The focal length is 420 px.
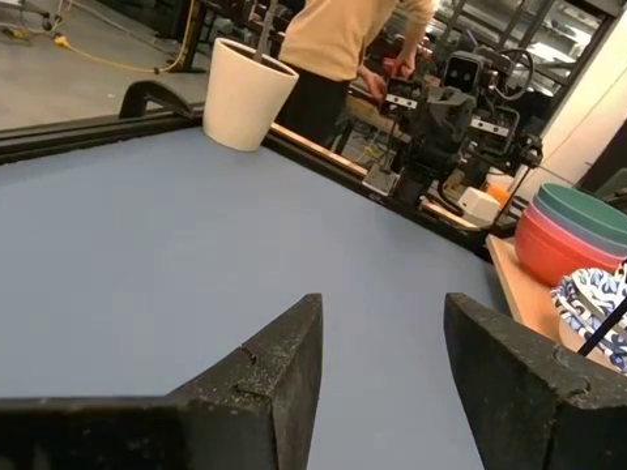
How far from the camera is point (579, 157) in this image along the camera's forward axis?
386.8 cm

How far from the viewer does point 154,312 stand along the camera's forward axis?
0.31 m

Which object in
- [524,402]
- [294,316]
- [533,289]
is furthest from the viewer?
[533,289]

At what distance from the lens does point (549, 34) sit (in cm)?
362.9

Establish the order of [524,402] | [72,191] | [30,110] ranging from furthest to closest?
1. [30,110]
2. [72,191]
3. [524,402]

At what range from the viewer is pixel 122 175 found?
1.515 ft

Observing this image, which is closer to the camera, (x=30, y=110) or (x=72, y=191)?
(x=72, y=191)

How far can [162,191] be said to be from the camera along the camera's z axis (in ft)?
1.53

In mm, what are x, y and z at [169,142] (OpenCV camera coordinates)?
(-194, -125, 589)

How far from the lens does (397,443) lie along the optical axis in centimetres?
29.4

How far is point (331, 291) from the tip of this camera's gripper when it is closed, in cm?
32.4

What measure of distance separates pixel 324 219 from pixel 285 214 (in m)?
0.06

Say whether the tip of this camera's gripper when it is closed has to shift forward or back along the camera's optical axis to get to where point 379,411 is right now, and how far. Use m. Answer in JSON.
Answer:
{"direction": "forward", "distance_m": 0.205}

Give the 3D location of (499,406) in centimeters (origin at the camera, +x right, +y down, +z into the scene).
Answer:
(3.4, 3.1, 7.4)

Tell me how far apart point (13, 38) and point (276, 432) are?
168.86 inches

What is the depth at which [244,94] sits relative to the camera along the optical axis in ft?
2.13

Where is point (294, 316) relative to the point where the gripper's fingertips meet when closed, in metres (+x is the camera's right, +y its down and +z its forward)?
(-0.023, -0.002, -0.017)

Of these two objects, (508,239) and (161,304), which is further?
(508,239)

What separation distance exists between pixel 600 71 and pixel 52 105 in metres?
4.37

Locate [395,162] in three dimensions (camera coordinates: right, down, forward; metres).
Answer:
(0.153, -0.134, 0.777)

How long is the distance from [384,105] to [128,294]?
0.43 meters

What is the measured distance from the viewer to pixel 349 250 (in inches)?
21.03

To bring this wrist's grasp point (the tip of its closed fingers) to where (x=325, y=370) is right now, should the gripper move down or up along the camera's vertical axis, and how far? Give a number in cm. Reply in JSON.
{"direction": "down", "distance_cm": 8.6}

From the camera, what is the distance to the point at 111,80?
3482mm

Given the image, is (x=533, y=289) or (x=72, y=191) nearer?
(x=72, y=191)

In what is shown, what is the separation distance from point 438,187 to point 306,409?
27.85 inches

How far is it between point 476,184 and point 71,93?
3031 millimetres
